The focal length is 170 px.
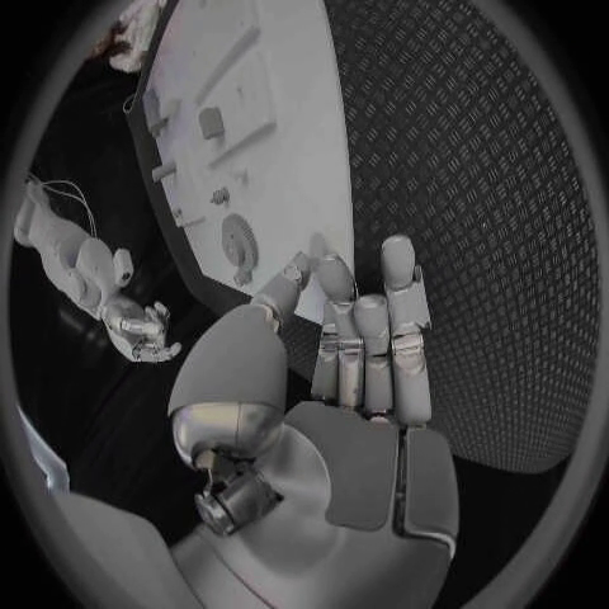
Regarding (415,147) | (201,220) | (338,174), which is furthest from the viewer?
(201,220)

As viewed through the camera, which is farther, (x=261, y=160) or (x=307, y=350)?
(x=307, y=350)

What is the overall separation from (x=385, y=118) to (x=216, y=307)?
1.656 feet

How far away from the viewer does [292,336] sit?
0.907 feet

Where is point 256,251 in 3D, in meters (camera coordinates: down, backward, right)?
(-0.051, -0.199, -0.060)

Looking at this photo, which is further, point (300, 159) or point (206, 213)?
point (206, 213)

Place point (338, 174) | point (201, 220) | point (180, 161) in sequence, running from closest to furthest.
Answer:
1. point (338, 174)
2. point (180, 161)
3. point (201, 220)

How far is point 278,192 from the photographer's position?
140mm

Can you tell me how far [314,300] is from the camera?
0.625 feet

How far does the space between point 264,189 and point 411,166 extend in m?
0.12

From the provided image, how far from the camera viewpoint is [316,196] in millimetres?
124

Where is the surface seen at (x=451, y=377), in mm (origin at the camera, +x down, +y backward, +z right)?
(59, -136, 145)

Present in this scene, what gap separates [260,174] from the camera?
0.14m

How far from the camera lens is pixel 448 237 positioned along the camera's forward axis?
0.290 feet

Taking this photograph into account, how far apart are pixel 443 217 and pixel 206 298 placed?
58.5cm

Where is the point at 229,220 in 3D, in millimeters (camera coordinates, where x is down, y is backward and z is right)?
(-81, -187, -94)

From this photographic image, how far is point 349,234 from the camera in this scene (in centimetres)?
12.6

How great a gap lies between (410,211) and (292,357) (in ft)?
0.90

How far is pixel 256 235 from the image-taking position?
0.19 meters

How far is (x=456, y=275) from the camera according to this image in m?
0.10

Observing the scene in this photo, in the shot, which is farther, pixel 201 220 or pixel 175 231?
pixel 175 231

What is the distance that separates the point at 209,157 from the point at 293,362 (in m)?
0.30
